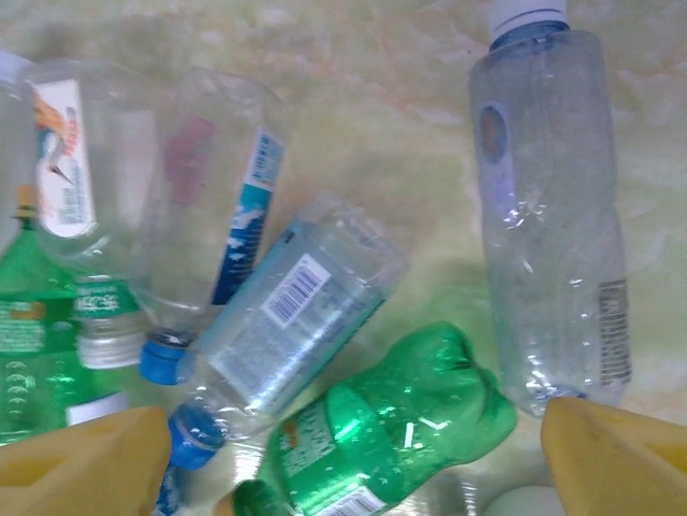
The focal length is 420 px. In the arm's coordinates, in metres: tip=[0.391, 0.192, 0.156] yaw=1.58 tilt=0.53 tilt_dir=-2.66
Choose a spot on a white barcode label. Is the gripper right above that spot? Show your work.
White barcode label: pixel (306, 278)
Where the gripper would land: (410, 344)
Offset right in the picture ≈ -0.041 m
Offset up in the picture ≈ 0.031 m
Picture right, in the arm's axes = (cos(yaw), sin(yaw)) = (cos(1.58), sin(1.58)) = (-0.009, 1.000)
Picture up, in the arm's axes = (-sin(yaw), cos(yaw)) = (-1.000, -0.009)
Move = offset right × picture right + offset up × picture up = -0.041 × (-0.009, 1.000) + 0.031 × (-1.000, -0.009) = (-0.031, -0.041) m
Goal = tip + move = (0.391, 0.192) + (-0.031, -0.041) = (0.360, 0.151) m
Length of the move = √((-0.031)² + (-0.041)²) = 0.051 m
Lined up (within 0.02 m)? 0.051 ≥ 0.02, so no
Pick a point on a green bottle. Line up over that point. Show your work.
Green bottle: pixel (423, 413)
Where the gripper would land: (410, 344)
Offset right in the picture ≈ 0.007 m
Offset up in the picture ≈ -0.027 m
Picture right, in the arm's axes = (cos(yaw), sin(yaw)) = (cos(1.58), sin(1.58)) = (-0.009, 1.000)
Picture up, in the arm's axes = (-sin(yaw), cos(yaw)) = (-1.000, -0.009)
Move = offset right × picture right + offset up × picture up = 0.007 × (-0.009, 1.000) + (-0.027) × (-1.000, -0.009) = (0.027, 0.007) m
Goal = tip + move = (0.391, 0.192) + (0.027, 0.007) = (0.418, 0.199) m
Length of the move = √(0.027² + 0.007²) = 0.028 m
Lined up already (within 0.02 m)? 0.028 ≥ 0.02, so no
